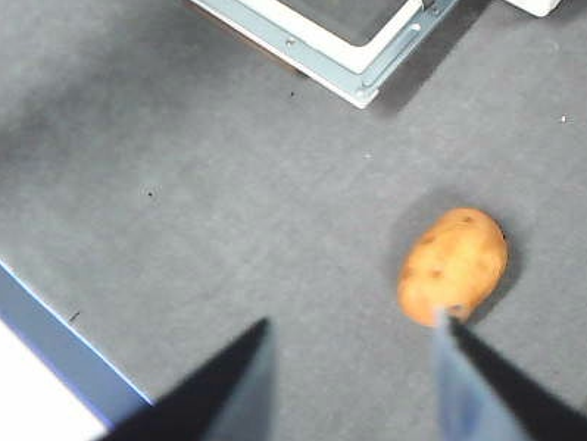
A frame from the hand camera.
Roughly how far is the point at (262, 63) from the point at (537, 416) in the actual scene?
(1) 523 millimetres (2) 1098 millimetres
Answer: 1
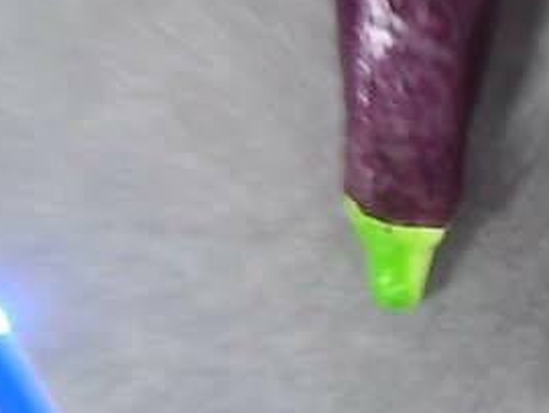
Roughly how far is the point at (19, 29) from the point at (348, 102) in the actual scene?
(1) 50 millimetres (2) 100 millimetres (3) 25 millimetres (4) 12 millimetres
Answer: 2
